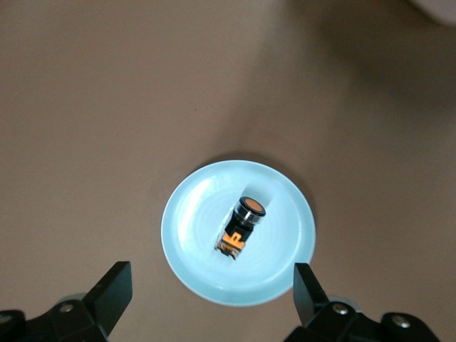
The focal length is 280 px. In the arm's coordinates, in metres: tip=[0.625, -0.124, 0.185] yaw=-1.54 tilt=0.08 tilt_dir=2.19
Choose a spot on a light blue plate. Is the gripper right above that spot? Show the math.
Light blue plate: pixel (279, 279)
Spot straight below the gripper: (231, 206)
Offset right in the picture ≈ 0.059 m
Offset up in the picture ≈ -0.096 m
Picture right, in the arm's axes = (cos(yaw), sin(yaw)) = (cos(-1.54), sin(-1.54)) = (0.031, -1.000)
Picture up, in the arm's axes = (-sin(yaw), cos(yaw)) = (1.000, 0.031)
Move = offset right × picture right + offset up × picture up = 0.059 × (0.031, -1.000) + (-0.096) × (1.000, 0.031) = (-0.094, -0.062) m
Target = tip + move = (0.625, -0.124) + (-0.094, -0.062) = (0.531, -0.186) m
Distance to move = √((-0.094)² + (-0.062)²) = 0.113 m
Lined up (within 0.02 m)? 0.113 ≥ 0.02, so no
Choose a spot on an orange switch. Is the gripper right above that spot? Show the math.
Orange switch: pixel (242, 226)
Spot straight below the gripper: (231, 206)
Offset right in the picture ≈ 0.015 m
Offset up in the picture ≈ -0.015 m
Picture right, in the arm's axes = (cos(yaw), sin(yaw)) = (cos(-1.54), sin(-1.54)) = (0.031, -1.000)
Picture up, in the arm's axes = (-sin(yaw), cos(yaw)) = (1.000, 0.031)
Move = offset right × picture right + offset up × picture up = 0.015 × (0.031, -1.000) + (-0.015) × (1.000, 0.031) = (-0.015, -0.015) m
Target = tip + move = (0.625, -0.124) + (-0.015, -0.015) = (0.610, -0.139) m
Distance to move = √((-0.015)² + (-0.015)²) = 0.021 m
Lined up (within 0.02 m)? 0.021 ≥ 0.02, so no
